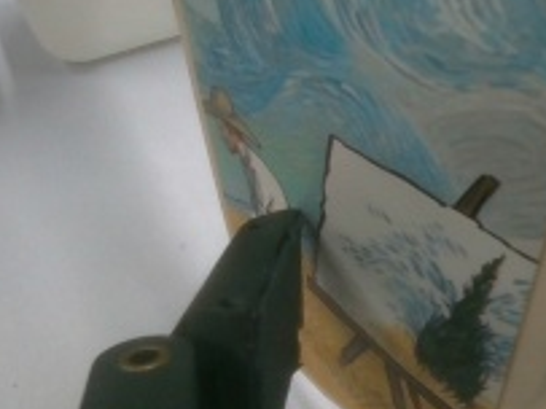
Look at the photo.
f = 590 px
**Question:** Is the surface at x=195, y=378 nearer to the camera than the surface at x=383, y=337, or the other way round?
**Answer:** The surface at x=195, y=378

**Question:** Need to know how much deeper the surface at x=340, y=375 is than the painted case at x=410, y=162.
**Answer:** 4.6 cm

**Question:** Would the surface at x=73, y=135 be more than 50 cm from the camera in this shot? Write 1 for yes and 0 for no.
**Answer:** 0

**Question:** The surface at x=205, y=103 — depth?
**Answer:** 11.7 cm

